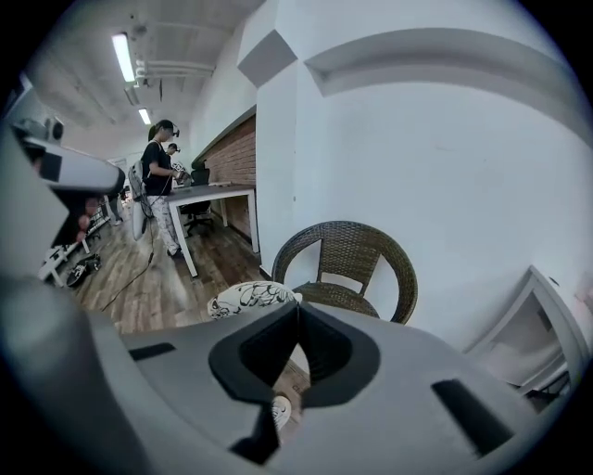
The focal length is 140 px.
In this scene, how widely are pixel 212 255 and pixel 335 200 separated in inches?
59.09

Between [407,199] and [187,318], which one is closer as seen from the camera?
[407,199]

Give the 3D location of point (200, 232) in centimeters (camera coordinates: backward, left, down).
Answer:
(-206.3, 162.3, 0.2)

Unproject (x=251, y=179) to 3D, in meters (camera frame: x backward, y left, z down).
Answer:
(-1.388, 0.486, -0.562)

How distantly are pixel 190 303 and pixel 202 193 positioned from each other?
0.930 meters

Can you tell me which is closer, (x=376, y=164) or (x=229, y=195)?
(x=376, y=164)

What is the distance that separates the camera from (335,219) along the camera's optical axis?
2.475 ft

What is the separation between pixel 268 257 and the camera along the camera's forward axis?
1.076 meters

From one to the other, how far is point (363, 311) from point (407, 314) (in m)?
0.209

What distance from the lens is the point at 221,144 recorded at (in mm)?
1814

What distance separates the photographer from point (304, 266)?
83.9 cm

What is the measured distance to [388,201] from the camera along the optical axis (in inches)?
20.99

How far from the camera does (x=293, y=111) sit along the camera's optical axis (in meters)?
0.544

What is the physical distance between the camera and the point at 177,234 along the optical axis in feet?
3.089

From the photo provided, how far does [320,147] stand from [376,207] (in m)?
0.437

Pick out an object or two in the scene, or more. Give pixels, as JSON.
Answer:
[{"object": "person", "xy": [157, 185]}, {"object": "cushion", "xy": [246, 297]}]

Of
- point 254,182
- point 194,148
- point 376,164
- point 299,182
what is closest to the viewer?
point 376,164

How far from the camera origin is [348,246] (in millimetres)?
623
